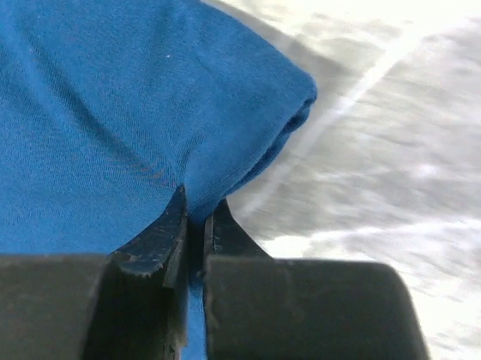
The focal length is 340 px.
What is the remaining forward travel for the fingers to reach the blue cloth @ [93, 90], in mm?
26 millimeters.
By how much, and which way, is the blue cloth off to the side of the gripper, in mm?
Left: 44 millimeters.
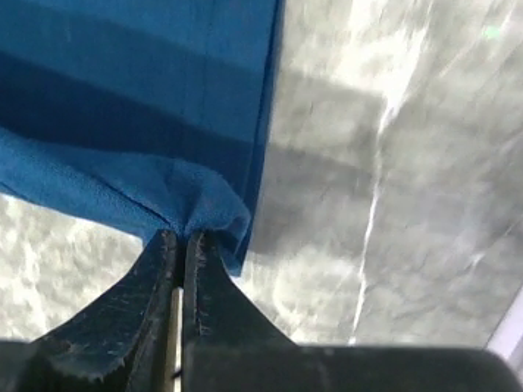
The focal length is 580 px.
What is the remaining forward travel for the fingers to reach the blue cloth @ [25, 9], in mm?
86 millimeters.
By how much, and which way, is the blue cloth off to the side of the gripper, in mm?
Left: 57 millimeters.
